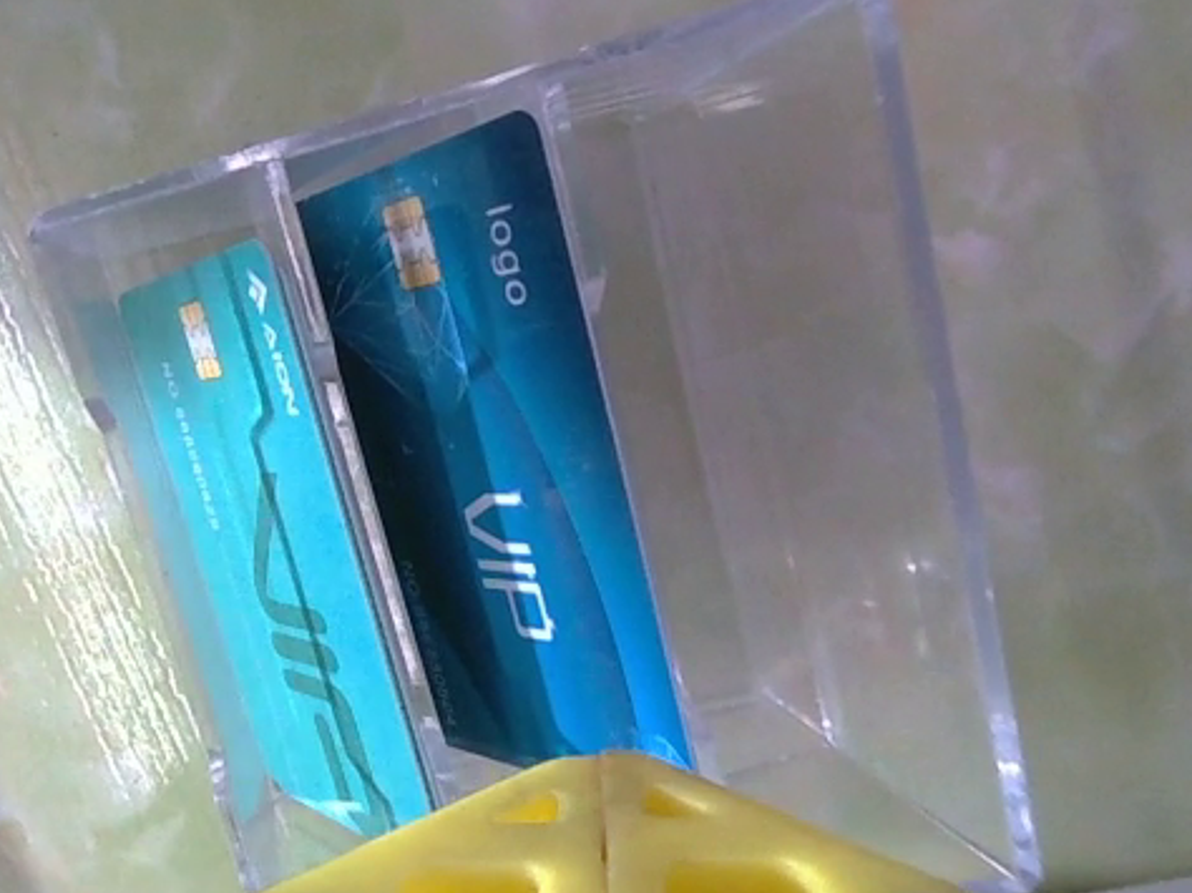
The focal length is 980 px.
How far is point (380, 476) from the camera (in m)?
0.14
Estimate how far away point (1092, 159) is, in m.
0.16
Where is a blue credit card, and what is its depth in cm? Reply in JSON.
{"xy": [438, 252], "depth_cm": 11.8}
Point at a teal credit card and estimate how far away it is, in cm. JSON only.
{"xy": [237, 423], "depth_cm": 13.6}
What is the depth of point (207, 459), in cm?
14.7
